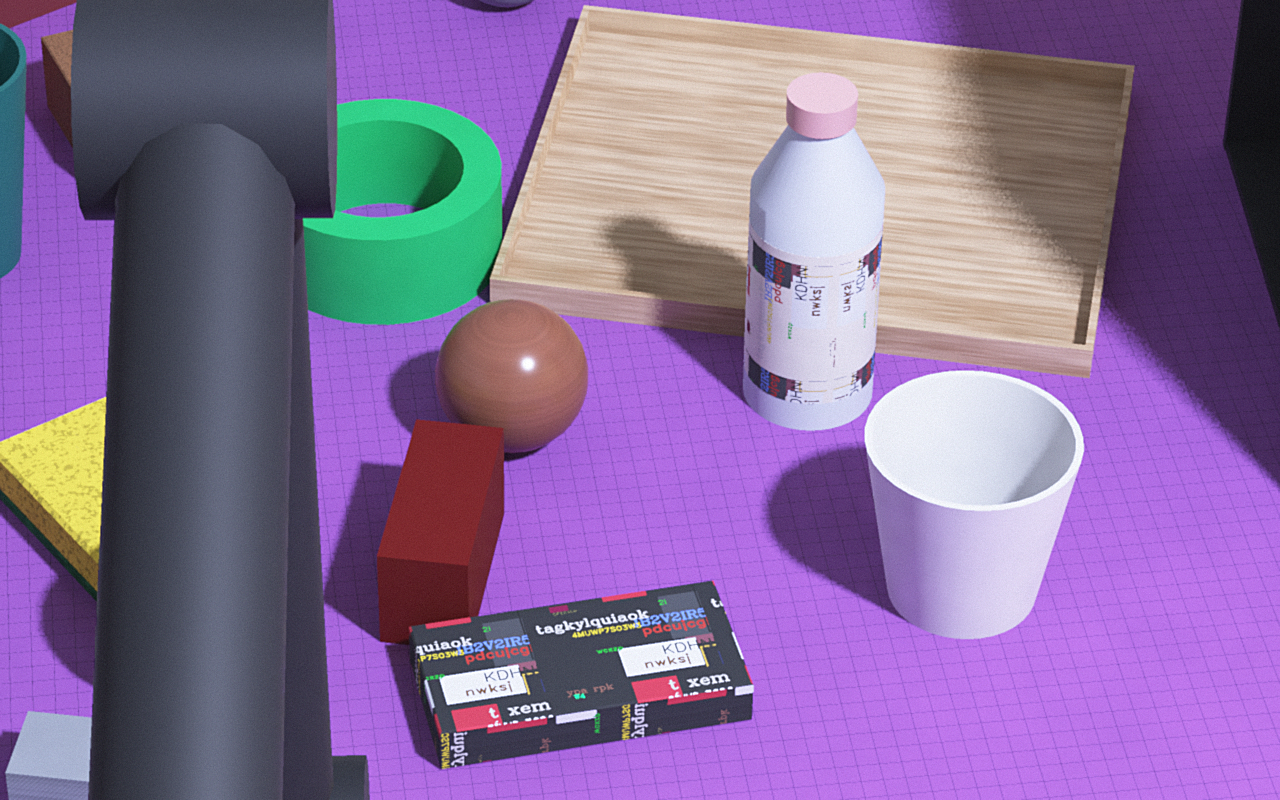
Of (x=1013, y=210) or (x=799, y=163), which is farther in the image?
(x=1013, y=210)

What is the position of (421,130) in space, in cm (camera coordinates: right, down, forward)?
(-10.2, -12.5, 185.6)

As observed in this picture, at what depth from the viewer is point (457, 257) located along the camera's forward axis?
180.8cm

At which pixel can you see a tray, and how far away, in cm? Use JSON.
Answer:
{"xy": [937, 136], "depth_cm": 193.0}

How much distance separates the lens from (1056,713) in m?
1.623

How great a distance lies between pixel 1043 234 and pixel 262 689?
88.9 centimetres

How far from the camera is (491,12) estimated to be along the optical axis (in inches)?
79.30

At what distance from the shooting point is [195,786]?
1.018 m

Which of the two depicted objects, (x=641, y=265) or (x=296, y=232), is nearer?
(x=296, y=232)

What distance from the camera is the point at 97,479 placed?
1.687 meters

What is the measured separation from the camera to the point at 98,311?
1.821 meters

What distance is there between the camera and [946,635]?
5.436ft

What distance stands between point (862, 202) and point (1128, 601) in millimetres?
202

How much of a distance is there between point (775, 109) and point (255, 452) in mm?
906

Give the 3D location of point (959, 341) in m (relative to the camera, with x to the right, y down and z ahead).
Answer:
(0.143, -0.026, 1.792)

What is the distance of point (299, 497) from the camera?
122.4 cm

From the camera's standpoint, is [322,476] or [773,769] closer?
[773,769]

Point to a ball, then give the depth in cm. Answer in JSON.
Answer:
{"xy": [513, 372], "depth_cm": 170.2}

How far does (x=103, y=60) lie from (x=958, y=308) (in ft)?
2.544
